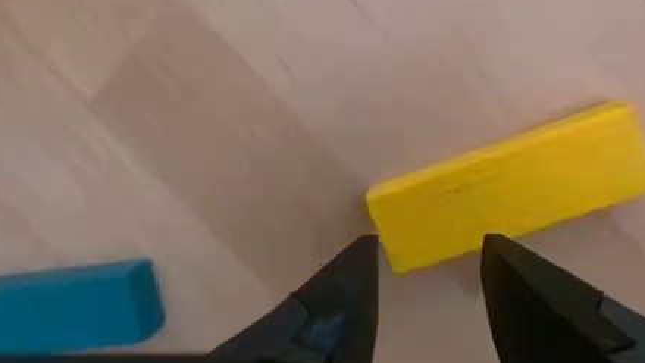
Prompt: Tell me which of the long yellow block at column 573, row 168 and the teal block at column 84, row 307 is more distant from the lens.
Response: teal block

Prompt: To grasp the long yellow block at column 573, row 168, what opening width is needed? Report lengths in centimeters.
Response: 2.6

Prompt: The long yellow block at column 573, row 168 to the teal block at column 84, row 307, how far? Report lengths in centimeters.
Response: 15.6

